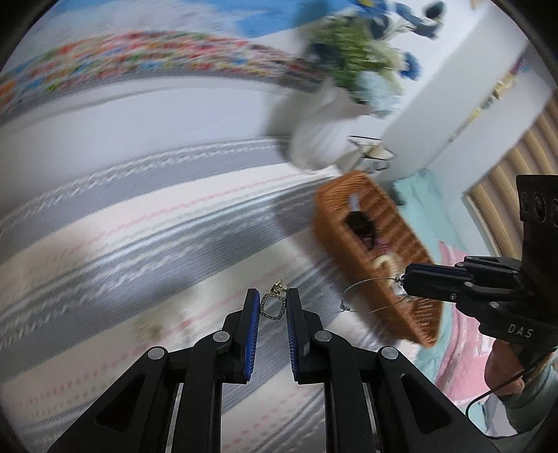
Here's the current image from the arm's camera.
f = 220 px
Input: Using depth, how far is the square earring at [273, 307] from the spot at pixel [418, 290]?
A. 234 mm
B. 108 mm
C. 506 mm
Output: B.
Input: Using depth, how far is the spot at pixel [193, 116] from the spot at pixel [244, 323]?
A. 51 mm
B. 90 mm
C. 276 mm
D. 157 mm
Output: C.
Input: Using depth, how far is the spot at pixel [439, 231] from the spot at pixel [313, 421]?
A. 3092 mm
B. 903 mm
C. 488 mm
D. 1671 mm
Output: B.
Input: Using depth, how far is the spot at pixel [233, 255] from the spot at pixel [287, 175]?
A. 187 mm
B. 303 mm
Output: A.
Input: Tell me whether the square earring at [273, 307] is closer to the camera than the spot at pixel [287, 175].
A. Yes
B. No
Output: A.
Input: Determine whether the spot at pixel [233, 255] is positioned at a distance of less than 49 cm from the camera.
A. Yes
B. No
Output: A.
